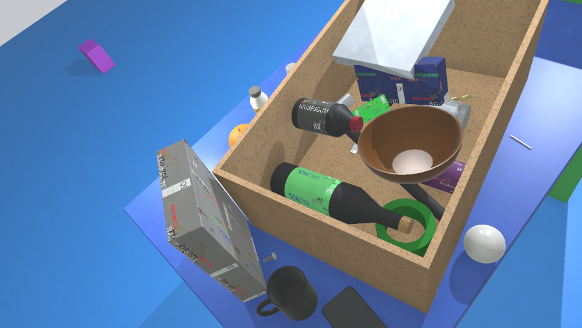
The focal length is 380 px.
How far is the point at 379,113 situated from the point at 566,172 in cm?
105.1

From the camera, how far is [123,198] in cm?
222.5

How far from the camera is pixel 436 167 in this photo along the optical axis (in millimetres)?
642

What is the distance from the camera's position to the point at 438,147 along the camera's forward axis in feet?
2.47

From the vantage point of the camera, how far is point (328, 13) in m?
2.73

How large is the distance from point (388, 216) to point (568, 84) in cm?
54.5

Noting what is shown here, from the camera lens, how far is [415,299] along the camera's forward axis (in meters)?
0.64

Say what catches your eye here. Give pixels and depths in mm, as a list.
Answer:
- ball (484,243): 649 mm
- box (405,88): 793 mm
- card (372,109): 816 mm
- bowl (410,144): 790 mm

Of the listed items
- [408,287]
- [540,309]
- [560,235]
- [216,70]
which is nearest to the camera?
[408,287]

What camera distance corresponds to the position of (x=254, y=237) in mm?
851

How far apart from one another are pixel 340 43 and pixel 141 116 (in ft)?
6.89

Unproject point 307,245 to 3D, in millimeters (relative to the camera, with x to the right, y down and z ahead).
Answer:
(32, 156, 741)

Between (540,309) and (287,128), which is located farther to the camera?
(540,309)

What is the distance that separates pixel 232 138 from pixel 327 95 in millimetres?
256

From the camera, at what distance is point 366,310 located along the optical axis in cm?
69.3

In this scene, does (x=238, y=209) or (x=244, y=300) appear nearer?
(x=244, y=300)

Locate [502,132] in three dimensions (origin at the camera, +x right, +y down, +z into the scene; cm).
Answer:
(43.1, -6.4, 78.2)

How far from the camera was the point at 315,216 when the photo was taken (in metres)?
0.59
